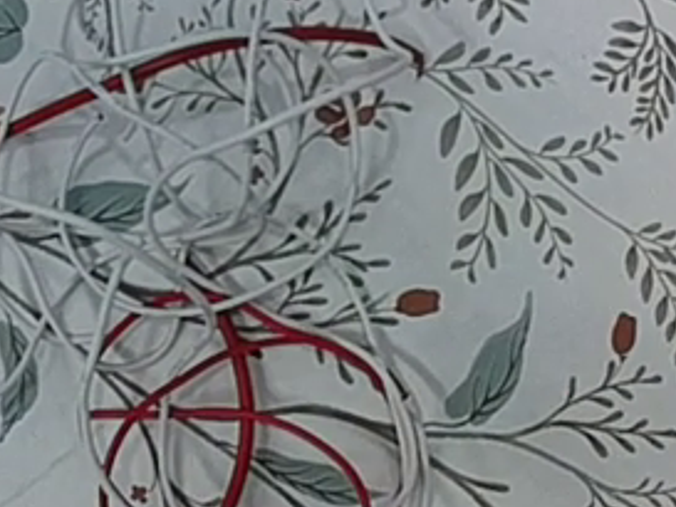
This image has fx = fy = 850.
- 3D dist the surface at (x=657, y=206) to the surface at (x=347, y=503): 10 cm
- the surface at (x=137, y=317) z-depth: 19 cm
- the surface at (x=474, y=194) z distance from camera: 19 cm
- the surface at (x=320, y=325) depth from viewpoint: 19 cm
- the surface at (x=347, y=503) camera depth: 19 cm
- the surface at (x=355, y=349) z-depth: 18 cm
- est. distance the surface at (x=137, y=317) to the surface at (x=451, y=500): 8 cm
